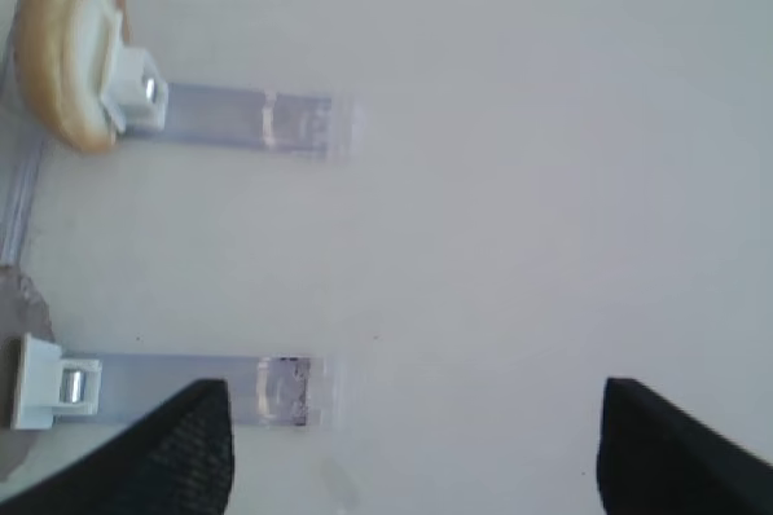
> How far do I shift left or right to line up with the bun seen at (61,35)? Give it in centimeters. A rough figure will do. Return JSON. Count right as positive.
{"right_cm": -14}
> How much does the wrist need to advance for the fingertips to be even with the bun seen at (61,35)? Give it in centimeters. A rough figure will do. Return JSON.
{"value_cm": 17}
